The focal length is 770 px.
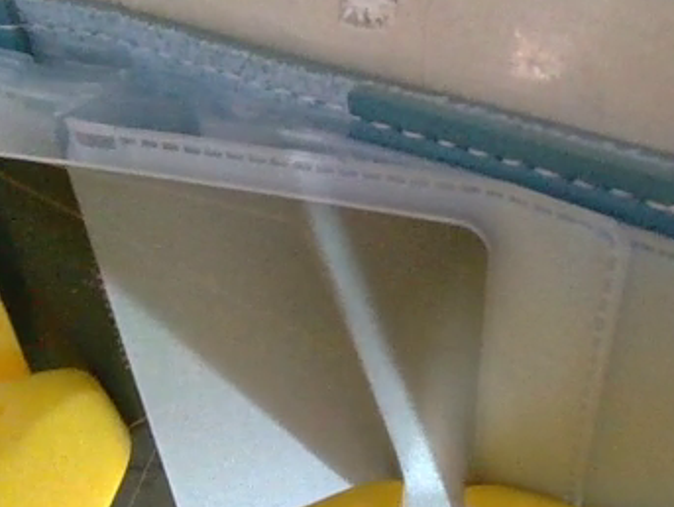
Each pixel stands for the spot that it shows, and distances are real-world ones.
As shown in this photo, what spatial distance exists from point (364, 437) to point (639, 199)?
0.144 feet

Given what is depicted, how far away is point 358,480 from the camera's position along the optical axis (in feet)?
0.30

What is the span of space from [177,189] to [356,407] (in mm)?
30

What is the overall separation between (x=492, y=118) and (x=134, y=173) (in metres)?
0.04

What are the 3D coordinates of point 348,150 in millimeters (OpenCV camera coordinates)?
(1, -9, 68)

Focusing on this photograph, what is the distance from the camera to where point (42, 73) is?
0.09 meters

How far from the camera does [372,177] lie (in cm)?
6.7

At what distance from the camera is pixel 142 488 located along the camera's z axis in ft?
0.37

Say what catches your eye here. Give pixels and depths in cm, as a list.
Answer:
- thin pale sheet (368, 344): 7.9 cm

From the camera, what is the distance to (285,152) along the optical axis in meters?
0.07

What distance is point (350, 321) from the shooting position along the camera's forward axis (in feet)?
0.26

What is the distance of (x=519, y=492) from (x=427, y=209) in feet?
0.12

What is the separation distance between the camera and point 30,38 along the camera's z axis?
0.09 metres

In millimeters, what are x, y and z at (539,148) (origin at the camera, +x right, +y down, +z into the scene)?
(16, -8, 60)

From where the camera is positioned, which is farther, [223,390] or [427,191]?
[223,390]

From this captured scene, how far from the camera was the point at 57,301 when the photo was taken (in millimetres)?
93

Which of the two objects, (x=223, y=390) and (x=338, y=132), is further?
(x=223, y=390)
